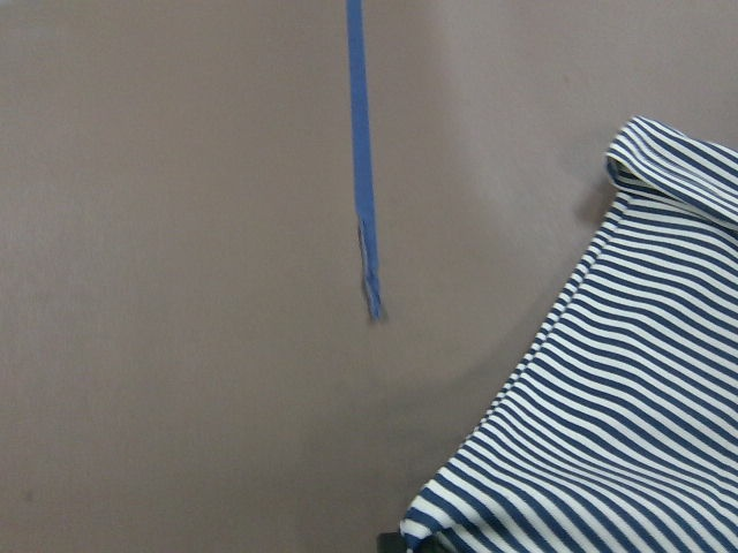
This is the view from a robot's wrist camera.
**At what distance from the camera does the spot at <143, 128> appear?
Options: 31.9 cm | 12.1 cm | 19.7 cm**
31.9 cm

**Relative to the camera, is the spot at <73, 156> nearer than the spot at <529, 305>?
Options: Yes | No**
No

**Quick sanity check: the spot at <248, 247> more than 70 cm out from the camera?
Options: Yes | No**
No

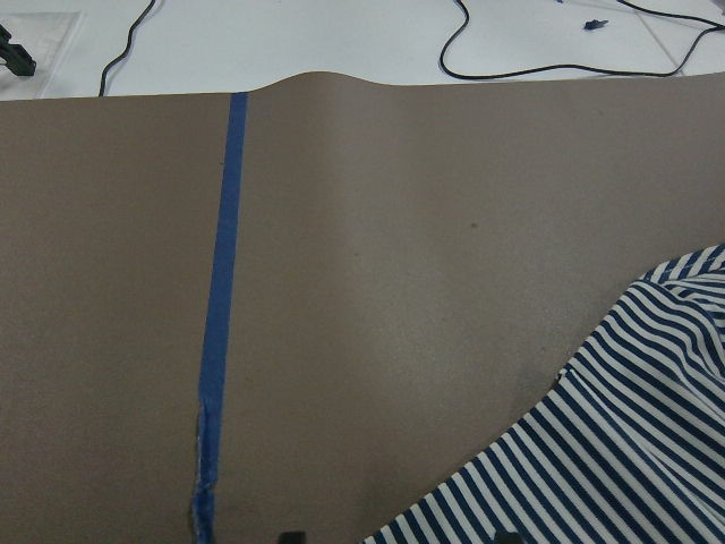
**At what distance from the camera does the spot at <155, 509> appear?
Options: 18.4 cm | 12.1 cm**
18.4 cm

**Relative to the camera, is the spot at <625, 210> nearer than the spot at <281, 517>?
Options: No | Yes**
No

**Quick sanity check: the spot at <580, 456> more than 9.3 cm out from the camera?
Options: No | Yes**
Yes

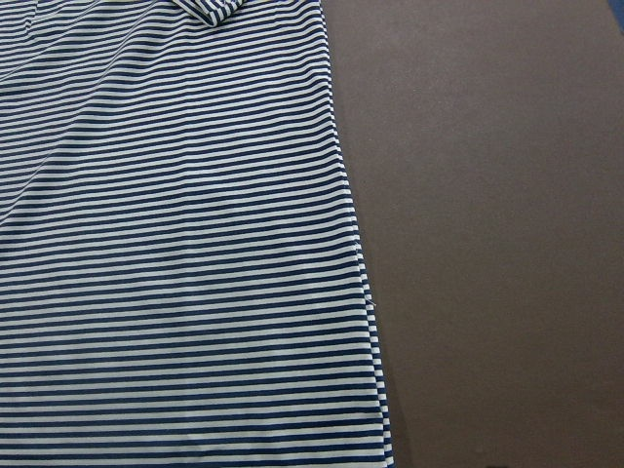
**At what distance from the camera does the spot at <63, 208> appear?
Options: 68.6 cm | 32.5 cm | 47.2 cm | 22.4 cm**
32.5 cm

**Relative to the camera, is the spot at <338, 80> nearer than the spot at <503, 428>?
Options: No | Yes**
No

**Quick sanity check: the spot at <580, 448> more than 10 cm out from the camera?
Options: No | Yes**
Yes

